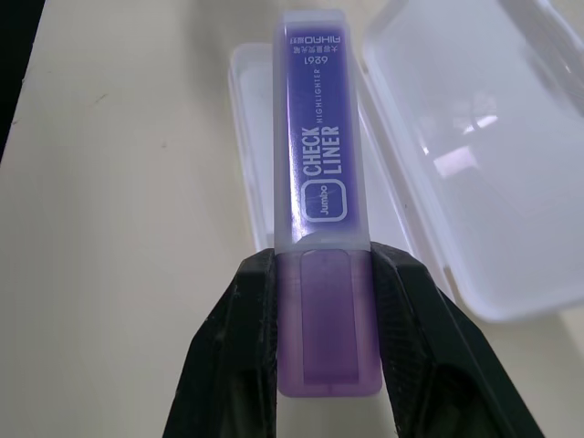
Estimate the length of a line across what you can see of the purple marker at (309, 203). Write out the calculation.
True span ≈ 2.3 cm
Endpoints: (275, 204), (365, 202)
Span in the image = √((365 − 275)² + (204 − 202)²) = 90 px
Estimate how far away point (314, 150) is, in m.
0.094
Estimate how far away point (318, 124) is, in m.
0.095
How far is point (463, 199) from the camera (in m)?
0.182
